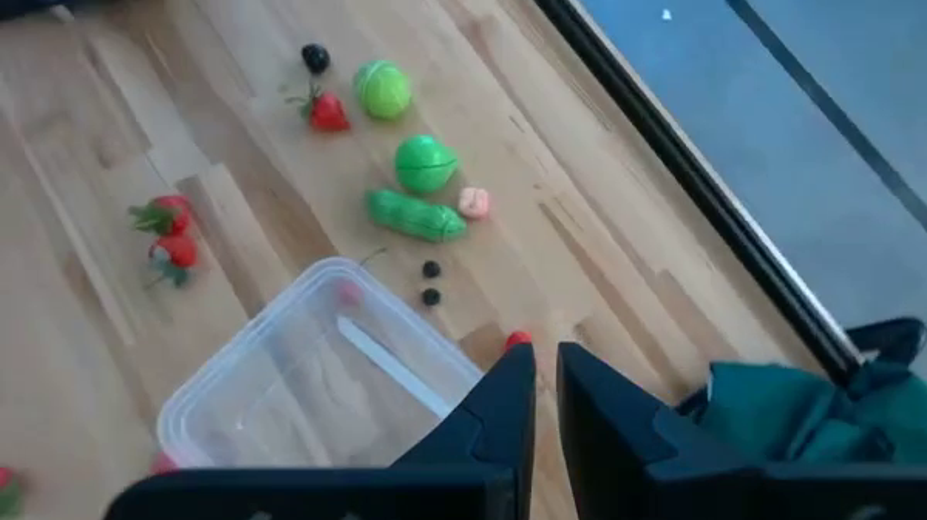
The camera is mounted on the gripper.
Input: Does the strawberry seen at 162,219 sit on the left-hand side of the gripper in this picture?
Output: Yes
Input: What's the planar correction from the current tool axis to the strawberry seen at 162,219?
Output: Left 27.7cm, then down 3.9cm
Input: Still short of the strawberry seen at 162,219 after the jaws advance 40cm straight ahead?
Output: No
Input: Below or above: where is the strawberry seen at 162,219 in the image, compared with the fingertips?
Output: Above
